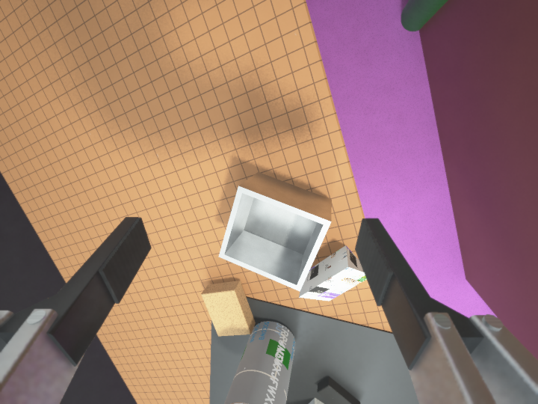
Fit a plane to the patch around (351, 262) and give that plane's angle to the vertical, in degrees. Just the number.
0

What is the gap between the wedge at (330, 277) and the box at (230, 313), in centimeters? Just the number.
9.0

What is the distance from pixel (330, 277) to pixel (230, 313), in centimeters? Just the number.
15.9

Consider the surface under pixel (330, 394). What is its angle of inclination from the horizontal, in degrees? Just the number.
0

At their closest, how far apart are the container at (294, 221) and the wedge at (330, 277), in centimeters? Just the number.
1.5

